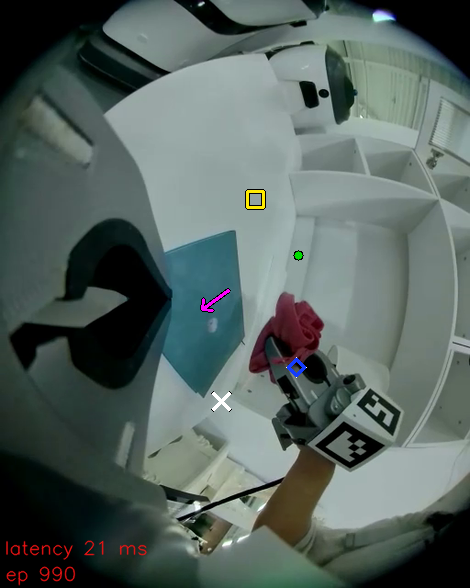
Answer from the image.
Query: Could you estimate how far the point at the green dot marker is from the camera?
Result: 0.518 metres
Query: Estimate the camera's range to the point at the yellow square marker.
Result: 0.213 metres
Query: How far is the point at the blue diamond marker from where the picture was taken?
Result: 0.151 metres
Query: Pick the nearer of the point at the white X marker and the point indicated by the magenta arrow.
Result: the point indicated by the magenta arrow
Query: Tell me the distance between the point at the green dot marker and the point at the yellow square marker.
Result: 0.373 metres
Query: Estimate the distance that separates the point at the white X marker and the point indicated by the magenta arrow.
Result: 0.284 metres
